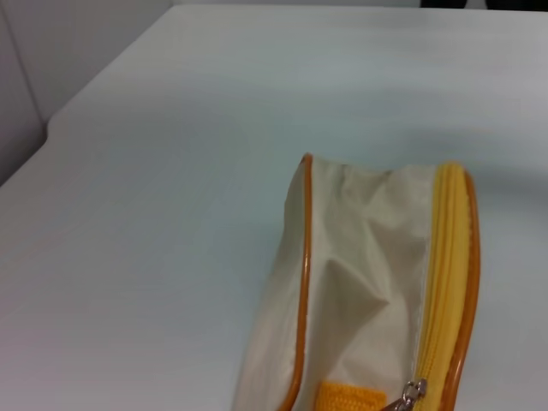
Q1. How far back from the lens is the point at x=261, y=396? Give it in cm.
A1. 28.8cm.

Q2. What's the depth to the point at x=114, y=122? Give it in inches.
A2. 22.2in.

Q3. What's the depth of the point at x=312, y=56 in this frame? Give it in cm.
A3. 67.4cm.

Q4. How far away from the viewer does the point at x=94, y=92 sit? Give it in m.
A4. 0.624m.

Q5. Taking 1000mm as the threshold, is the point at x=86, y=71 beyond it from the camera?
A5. No.

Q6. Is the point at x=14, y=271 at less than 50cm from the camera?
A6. Yes.

